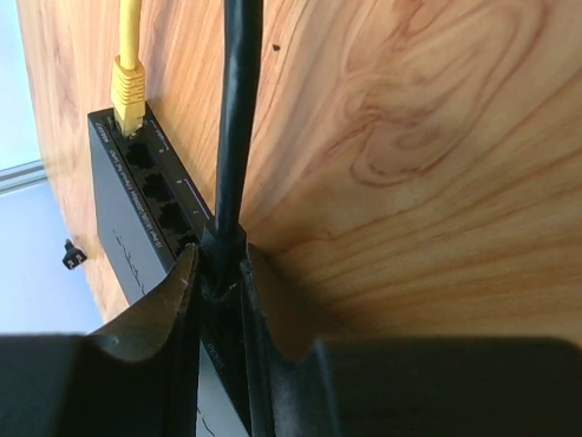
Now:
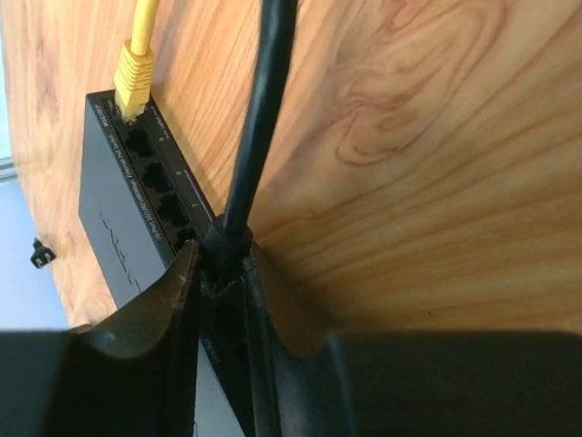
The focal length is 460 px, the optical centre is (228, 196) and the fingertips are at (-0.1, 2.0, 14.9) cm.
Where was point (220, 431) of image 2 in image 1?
out of view
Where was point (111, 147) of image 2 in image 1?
[112, 161]
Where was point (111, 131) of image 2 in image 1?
[112, 147]
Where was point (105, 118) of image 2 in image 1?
[106, 135]
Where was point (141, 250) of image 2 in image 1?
[146, 258]
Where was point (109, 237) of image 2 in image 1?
[121, 250]
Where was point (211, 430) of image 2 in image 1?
out of view
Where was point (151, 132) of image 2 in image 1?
[151, 145]
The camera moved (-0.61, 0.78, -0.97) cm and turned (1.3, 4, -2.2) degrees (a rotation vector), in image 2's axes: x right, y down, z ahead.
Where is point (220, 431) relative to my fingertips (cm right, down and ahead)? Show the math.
In image 1: out of view, so can't triangulate
Estimated depth ≈ 14.8 cm
Right of the camera = (x − centre x) × depth ÷ focal length = (220 − 228) × 14.8 ÷ 460 = -0.3 cm
Down from the camera = (y − centre y) × depth ÷ focal length = (431 − 196) × 14.8 ÷ 460 = 7.6 cm
Offset = (right, down, depth) − fingertips = (-0.3, 7.6, 14.8) − (-0.1, 2.0, 14.9) = (-0.2, 5.6, -0.1) cm
Is that point where the fingertips would close? no
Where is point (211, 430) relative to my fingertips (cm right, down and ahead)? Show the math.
In image 1: out of view, so can't triangulate
Estimated depth ≈ 15.5 cm
Right of the camera = (x − centre x) × depth ÷ focal length = (211 − 228) × 15.5 ÷ 460 = -0.6 cm
Down from the camera = (y − centre y) × depth ÷ focal length = (430 − 196) × 15.5 ÷ 460 = 7.9 cm
Offset = (right, down, depth) − fingertips = (-0.6, 7.9, 15.5) − (-0.1, 2.0, 14.9) = (-0.5, 5.9, 0.6) cm
Is that point where the fingertips would close? no
